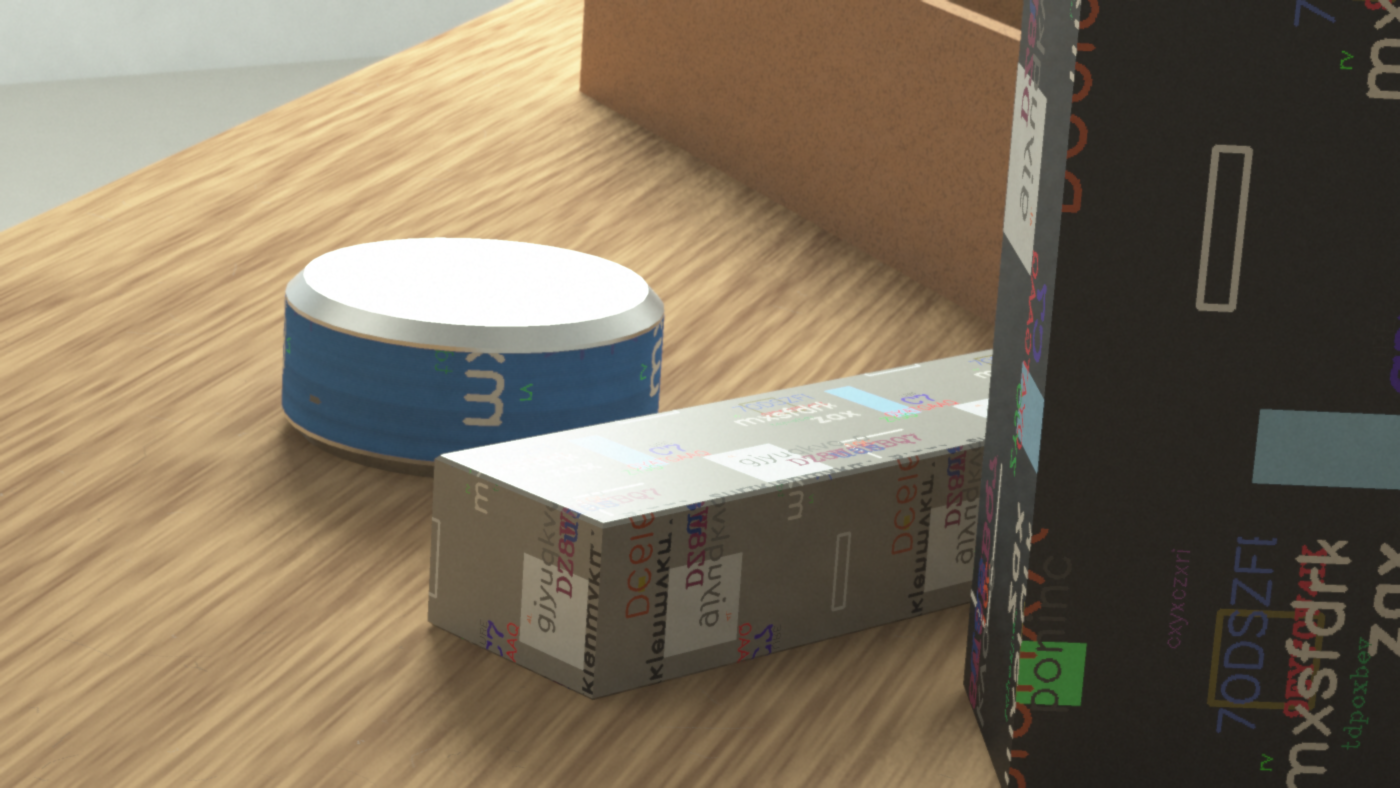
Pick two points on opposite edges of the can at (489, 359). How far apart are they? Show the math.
Real size ≈ 8.3 cm
Opposite edges: (283, 352), (660, 365)
Apparent size = √((660 - 283)² + (365 - 352)²) = 377 px
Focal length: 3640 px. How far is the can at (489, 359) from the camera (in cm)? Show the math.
Distance = focal length × real size / apparent size = 3640 × 8.3 / 377 = 80.1 cm
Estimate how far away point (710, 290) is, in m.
0.962
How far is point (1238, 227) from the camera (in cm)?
60.3
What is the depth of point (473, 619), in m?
0.688
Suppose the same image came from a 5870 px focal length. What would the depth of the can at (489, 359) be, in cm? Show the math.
Distance = focal length × real size / apparent size = 5870 × 8.3 / 377 = 129.2 cm
